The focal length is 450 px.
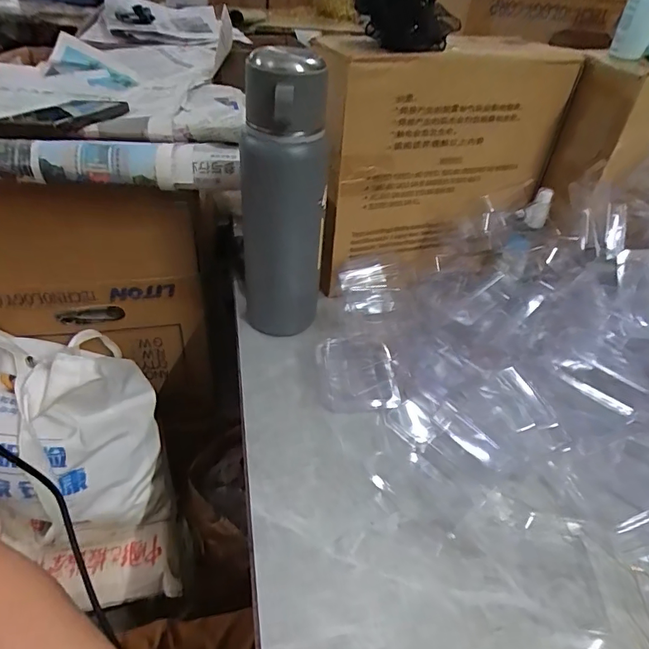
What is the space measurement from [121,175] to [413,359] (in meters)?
0.35

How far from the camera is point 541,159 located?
0.56 meters

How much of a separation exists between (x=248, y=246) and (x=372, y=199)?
151 millimetres

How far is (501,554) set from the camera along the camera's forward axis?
344mm

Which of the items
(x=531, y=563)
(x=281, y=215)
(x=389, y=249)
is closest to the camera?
(x=531, y=563)

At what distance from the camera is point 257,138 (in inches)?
15.22

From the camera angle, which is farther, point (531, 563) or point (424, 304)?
point (424, 304)

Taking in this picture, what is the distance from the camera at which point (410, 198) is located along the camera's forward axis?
1.734ft

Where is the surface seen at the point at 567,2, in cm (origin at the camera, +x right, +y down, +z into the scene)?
(34.3, -45.5, 63.3)

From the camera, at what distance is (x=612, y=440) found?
40.9cm

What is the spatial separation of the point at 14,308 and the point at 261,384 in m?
0.38

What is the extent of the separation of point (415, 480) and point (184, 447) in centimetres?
57.3

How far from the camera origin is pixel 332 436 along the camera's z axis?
0.41m

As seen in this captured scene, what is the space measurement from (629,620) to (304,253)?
40.1cm

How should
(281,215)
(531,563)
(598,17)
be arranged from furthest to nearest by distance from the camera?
(598,17) → (281,215) → (531,563)

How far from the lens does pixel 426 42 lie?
1.422 feet

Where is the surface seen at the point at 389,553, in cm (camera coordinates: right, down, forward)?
(4.9, 17.3, 33.8)

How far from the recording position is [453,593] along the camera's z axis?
0.32 meters

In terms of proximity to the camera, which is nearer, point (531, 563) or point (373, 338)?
point (531, 563)

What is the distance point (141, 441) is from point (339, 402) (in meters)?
0.31

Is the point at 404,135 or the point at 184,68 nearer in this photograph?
the point at 404,135

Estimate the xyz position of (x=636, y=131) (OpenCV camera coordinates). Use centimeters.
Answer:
(33.2, -20.5, 47.7)

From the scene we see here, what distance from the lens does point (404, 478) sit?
38.6 cm
